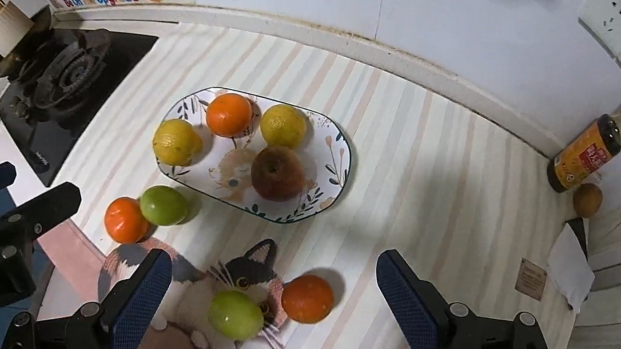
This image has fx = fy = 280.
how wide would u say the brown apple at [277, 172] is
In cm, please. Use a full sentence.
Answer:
The span of the brown apple at [277, 172] from edge to edge is 5.9 cm.
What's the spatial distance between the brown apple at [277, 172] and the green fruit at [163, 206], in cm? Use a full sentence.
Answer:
As the crow flies, the brown apple at [277, 172] to the green fruit at [163, 206] is 14.4 cm.
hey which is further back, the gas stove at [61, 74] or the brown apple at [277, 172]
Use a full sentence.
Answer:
Comparing the brown apple at [277, 172] and the gas stove at [61, 74], the more distant object is the gas stove.
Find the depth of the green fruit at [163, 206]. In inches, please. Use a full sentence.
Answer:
From the viewpoint of this photo, the green fruit at [163, 206] is 12.4 in away.
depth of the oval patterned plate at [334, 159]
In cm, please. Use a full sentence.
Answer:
The oval patterned plate at [334, 159] sits 34.3 cm from the camera.
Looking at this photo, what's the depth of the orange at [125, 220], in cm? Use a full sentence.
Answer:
The orange at [125, 220] sits 31.3 cm from the camera.
